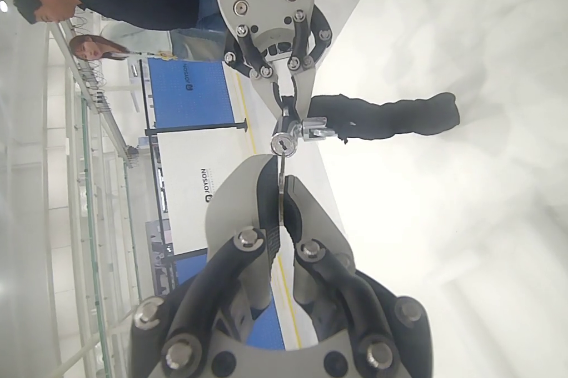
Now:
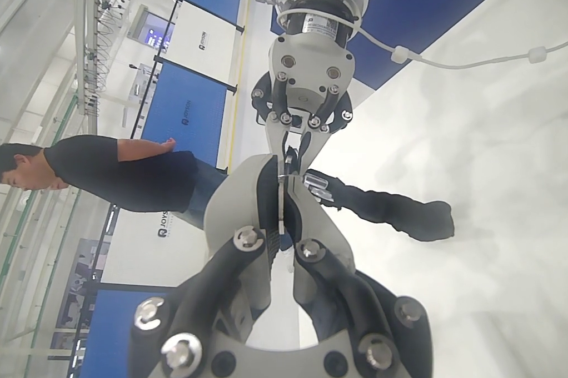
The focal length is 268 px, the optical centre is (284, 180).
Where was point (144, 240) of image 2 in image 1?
[195, 208]
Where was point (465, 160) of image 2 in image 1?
[481, 37]
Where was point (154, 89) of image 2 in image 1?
[148, 65]
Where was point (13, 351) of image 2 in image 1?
[128, 326]
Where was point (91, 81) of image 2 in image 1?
[90, 78]
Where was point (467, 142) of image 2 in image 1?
[480, 13]
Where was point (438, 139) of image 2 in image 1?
[445, 20]
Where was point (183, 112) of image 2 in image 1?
[184, 78]
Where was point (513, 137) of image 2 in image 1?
out of view
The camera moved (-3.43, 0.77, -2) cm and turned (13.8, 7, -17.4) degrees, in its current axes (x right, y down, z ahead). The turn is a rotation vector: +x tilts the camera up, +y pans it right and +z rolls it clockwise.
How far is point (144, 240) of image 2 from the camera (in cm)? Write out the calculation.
In image 1: (195, 208)
Lens distortion: small
With the camera's turn undone = (195, 208) rotated by (-13.8, -7, 17.4) degrees = (137, 242)
Parallax in x = 137 - 144 = -7 px, too small to triangulate
Estimated depth: about 273.0 cm
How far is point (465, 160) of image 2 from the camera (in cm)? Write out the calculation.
In image 1: (481, 37)
Lens distortion: too large to triangulate
Estimated depth: about 34.5 cm
